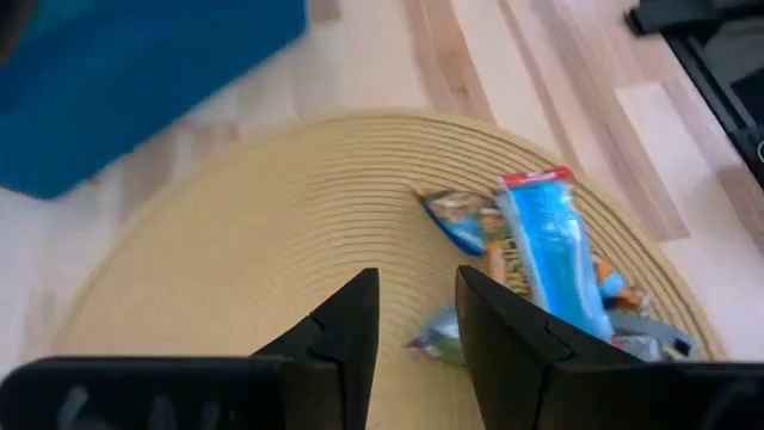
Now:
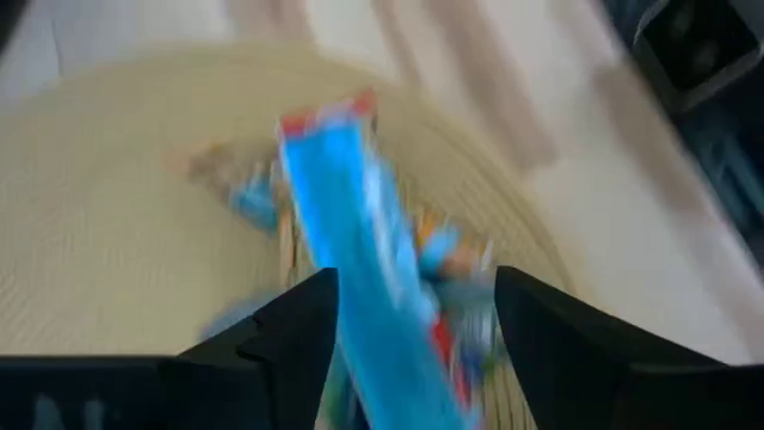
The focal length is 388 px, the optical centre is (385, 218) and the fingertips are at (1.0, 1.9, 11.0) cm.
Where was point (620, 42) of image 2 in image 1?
[735, 149]
